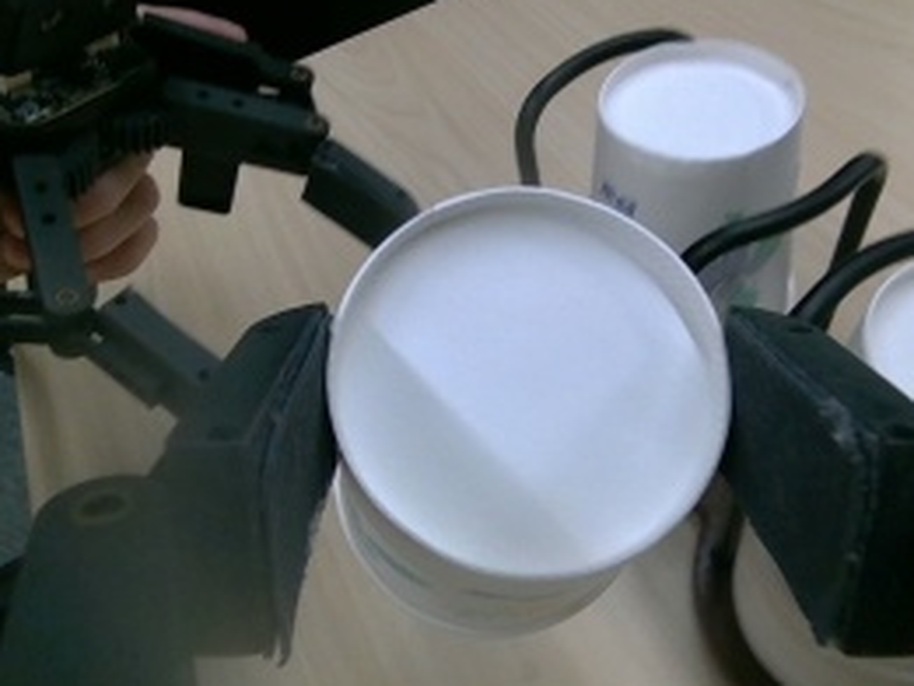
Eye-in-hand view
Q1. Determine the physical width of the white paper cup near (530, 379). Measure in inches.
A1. 1.8 in

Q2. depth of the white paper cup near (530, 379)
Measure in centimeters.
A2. 9.0 cm

